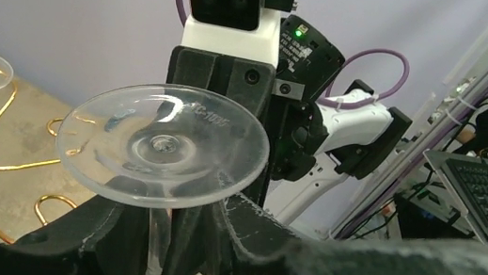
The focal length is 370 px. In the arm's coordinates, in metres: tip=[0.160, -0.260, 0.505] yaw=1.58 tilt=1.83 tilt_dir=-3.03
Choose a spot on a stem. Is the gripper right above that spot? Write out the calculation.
Stem: at (160, 222)
Going straight down, the gripper lands at: (175, 167)
Offset right in the image ~ 0.001 m
Offset up in the image ~ -0.012 m
Image right, in the arm's axes = (cos(yaw), sin(yaw)) = (cos(1.58), sin(1.58)) = (-0.009, 1.000)
Image up, in the arm's axes = (-sin(yaw), cos(yaw)) = (-1.000, -0.009)
Move = offset right * image right + offset up * image up = 0.001 * (-0.009, 1.000) + (-0.012) * (-1.000, -0.009) = (0.012, 0.001) m
Target = tip + move = (0.160, -0.260) + (0.012, 0.001) = (0.172, -0.259) m
Distance to move = sqrt(0.012**2 + 0.001**2) = 0.012 m
Lined up (within 0.02 m)? 0.012 < 0.02, so yes
